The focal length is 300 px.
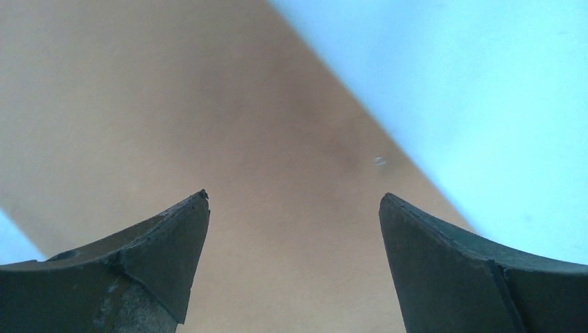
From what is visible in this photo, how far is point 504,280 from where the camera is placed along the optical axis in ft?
0.20

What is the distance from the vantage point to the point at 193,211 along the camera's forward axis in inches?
4.94

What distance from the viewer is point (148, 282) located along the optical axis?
3.48 inches

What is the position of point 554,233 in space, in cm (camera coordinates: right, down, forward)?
(13.2, 3.4, 15.1)

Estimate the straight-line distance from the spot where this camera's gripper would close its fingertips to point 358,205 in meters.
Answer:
0.05

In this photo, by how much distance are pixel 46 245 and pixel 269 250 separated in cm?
22.5

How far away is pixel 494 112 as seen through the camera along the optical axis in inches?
5.71

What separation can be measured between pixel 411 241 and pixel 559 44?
4.41 inches

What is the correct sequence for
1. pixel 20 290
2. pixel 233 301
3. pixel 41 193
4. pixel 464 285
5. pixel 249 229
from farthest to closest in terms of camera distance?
pixel 41 193
pixel 233 301
pixel 249 229
pixel 464 285
pixel 20 290

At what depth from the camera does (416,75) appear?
0.495 feet

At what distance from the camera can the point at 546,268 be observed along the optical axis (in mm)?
60

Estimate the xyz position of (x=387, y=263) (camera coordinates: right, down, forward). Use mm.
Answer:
(55, 59, 182)

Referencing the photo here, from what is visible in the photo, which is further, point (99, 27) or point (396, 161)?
point (99, 27)

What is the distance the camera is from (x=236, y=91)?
181 mm

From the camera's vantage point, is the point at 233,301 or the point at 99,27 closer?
the point at 99,27

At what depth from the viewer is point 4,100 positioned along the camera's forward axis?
0.786 ft

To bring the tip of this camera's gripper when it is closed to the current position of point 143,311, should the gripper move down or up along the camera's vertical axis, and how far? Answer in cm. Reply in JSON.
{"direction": "down", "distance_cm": 2.5}

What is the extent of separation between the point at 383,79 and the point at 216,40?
3.90 inches

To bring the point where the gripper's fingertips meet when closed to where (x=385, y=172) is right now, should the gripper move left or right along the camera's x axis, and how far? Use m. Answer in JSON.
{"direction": "right", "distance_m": 0.052}

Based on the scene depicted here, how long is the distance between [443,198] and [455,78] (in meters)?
0.06

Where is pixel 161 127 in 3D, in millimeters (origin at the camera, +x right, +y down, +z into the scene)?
(-92, -27, 203)

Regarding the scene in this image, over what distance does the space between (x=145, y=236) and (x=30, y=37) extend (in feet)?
0.74

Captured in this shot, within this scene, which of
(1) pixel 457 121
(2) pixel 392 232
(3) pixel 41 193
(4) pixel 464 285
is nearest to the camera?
(4) pixel 464 285

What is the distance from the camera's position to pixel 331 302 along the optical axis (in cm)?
20.1

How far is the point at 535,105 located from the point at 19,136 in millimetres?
359

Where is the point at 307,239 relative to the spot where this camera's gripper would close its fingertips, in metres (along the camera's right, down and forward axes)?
(0.009, 0.030, 0.044)

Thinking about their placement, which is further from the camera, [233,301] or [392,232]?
[233,301]
